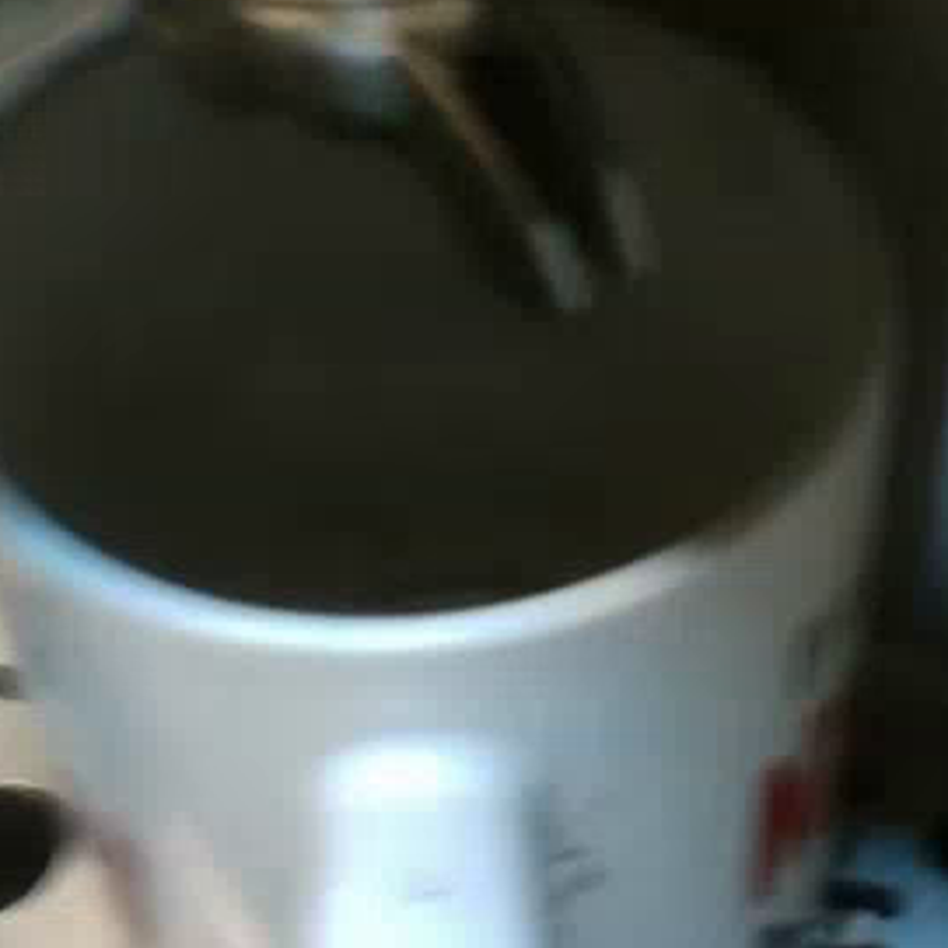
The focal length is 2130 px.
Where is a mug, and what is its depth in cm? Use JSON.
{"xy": [425, 606], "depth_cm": 15.3}
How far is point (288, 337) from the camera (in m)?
0.165
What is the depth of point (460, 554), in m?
0.155
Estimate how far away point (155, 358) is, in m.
0.166
